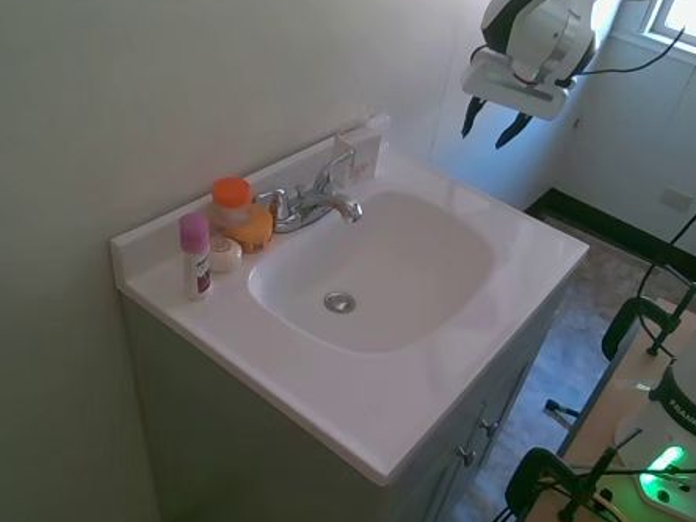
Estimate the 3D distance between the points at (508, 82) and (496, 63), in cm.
4.6
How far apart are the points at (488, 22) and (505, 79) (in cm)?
18.4
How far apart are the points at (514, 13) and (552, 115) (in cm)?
31.0
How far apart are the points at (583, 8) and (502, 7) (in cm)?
13.9
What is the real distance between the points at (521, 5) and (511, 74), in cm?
22.9
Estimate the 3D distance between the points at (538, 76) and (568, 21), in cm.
14.4
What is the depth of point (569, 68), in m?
0.96
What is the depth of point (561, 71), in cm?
96.8
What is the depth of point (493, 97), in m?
1.14
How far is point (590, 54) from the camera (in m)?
0.95
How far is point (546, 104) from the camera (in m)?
1.15
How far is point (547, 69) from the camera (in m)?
0.97
